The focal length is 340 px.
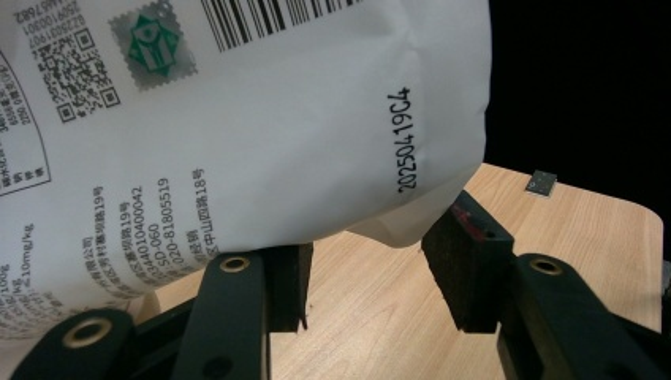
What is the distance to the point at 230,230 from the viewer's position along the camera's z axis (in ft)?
0.224

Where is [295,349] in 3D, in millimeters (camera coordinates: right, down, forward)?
(-24, 93, 200)

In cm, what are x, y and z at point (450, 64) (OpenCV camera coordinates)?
(2.0, -2.2, 6.0)

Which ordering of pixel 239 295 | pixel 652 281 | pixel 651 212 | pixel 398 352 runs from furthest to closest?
pixel 651 212
pixel 652 281
pixel 398 352
pixel 239 295

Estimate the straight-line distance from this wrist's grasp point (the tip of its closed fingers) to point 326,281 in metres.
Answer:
0.144

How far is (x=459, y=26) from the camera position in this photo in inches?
2.33

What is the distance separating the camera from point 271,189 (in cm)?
6.5

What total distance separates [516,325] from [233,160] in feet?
0.215

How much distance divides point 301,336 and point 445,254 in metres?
0.149

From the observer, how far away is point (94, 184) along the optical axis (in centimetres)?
7.1

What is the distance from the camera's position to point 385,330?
0.686 feet

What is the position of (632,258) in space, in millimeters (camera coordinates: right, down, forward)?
(220, 51, 253)

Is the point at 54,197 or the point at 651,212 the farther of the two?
the point at 651,212

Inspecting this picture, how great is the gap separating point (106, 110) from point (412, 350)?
19.1 centimetres

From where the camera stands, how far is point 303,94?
6.3cm

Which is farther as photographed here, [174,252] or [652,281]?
[652,281]

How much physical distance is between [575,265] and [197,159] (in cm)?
27.9

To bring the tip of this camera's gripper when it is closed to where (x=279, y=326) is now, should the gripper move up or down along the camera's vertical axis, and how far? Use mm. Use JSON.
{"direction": "down", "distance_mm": 23}

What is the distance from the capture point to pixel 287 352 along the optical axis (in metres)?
0.199

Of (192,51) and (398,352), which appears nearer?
(192,51)

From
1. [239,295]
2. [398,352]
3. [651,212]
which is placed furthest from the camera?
[651,212]

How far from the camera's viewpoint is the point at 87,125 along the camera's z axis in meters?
0.071

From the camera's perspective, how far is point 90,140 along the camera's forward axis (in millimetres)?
71

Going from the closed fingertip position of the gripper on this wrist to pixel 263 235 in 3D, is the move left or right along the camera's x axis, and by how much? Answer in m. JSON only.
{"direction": "left", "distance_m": 0.024}

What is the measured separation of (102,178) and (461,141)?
7.3 cm

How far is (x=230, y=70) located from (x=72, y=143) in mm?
38

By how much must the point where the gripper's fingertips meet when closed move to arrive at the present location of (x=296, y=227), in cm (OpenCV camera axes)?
(-1.7, 0.0, -4.5)
